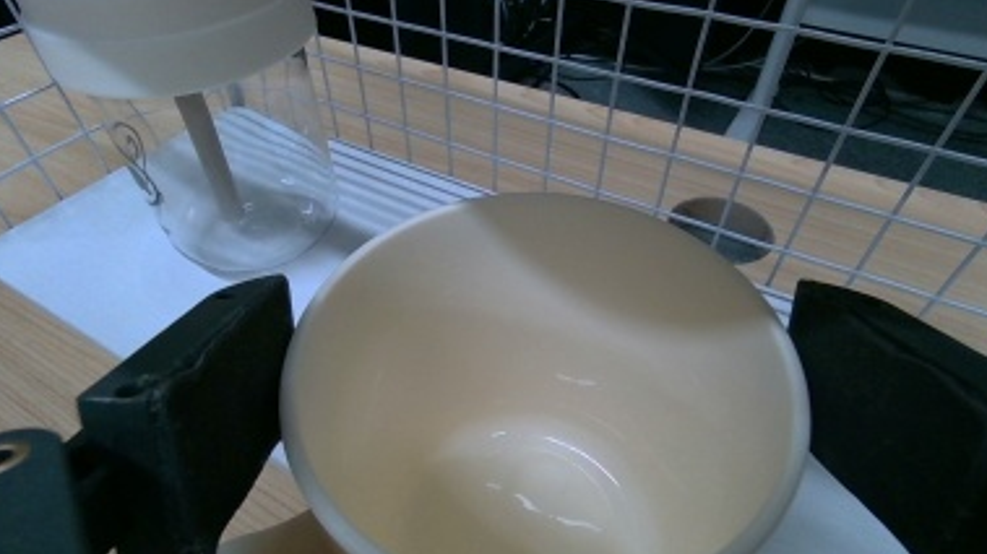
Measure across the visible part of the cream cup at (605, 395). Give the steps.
Actual span ≈ 7.9 cm
Opposite edges: (282, 395), (806, 395)
Span in pixels = 806 - 282 = 524 px
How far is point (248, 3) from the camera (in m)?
0.158
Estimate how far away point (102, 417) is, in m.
0.062
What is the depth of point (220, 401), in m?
0.073
